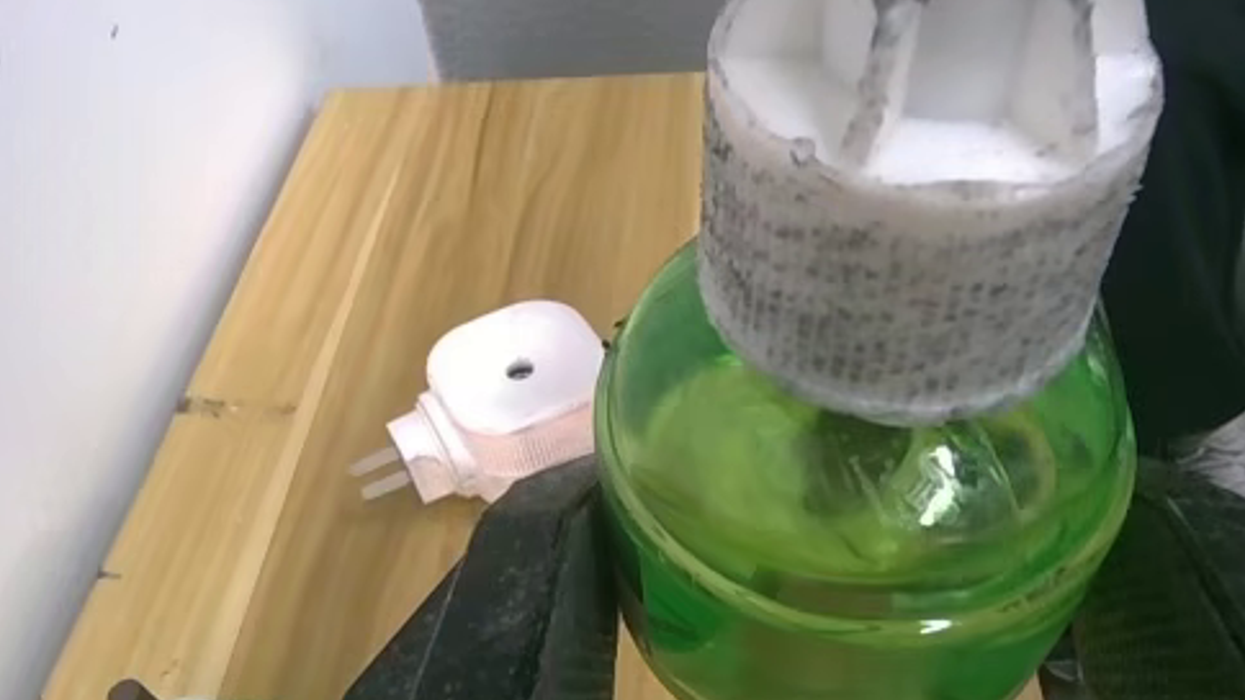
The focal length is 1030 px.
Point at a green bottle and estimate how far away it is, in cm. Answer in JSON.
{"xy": [850, 588], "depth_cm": 6.9}
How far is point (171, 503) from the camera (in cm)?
34.7
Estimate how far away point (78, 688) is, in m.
0.30
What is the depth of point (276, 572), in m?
0.32
